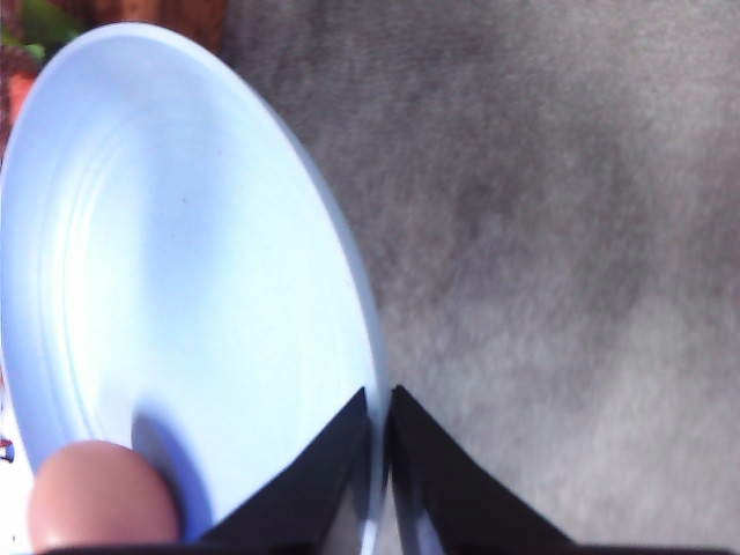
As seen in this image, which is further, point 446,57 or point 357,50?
point 357,50

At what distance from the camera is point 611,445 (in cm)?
17.1

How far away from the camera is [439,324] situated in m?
0.206

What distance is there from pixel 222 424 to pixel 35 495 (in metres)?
0.067

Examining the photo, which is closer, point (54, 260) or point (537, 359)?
point (537, 359)

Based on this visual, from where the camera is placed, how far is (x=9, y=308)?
0.217 meters

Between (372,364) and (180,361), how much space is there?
0.107 m

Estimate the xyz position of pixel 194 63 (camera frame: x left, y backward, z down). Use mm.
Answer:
(47, -133, -54)

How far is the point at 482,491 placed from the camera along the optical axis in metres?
0.077

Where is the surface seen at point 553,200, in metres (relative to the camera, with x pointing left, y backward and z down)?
(-0.060, -0.180, -0.026)

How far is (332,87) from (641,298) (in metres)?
0.156

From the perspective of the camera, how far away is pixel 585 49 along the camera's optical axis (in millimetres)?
174

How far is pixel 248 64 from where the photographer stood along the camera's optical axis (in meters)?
0.268

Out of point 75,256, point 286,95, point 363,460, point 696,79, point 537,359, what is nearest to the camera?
point 363,460

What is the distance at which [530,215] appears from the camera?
18.5 cm

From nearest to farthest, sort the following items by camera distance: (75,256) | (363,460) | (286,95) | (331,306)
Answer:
(363,460)
(331,306)
(75,256)
(286,95)

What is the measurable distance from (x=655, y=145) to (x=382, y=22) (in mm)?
122

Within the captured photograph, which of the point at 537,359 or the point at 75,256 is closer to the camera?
the point at 537,359

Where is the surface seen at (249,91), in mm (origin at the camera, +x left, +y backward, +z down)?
(27, -107, -38)

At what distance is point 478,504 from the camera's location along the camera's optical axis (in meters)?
0.074

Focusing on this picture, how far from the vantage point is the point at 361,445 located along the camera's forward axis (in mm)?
93

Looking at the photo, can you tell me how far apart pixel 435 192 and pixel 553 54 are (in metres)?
0.063
